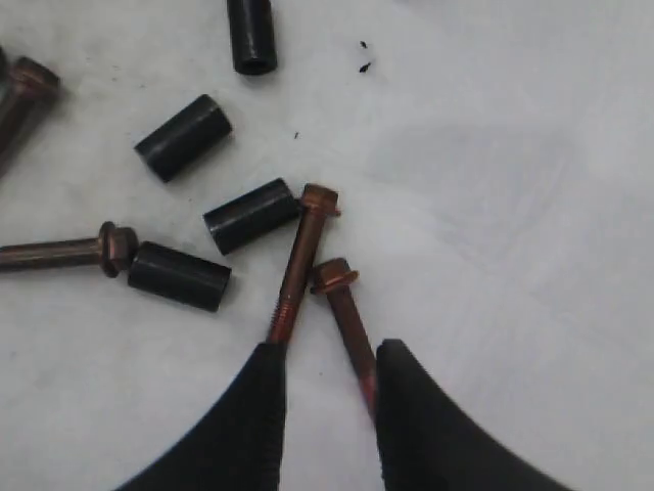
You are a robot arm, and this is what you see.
est. distance the sleeve @ x=250, y=215 to the point at x=465, y=370 = 11.3cm.
shallower of the point at x=39, y=144 and the point at x=474, y=23 = The point at x=39, y=144.
the point at x=339, y=234 ↔ the point at x=39, y=144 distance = 12.0cm.
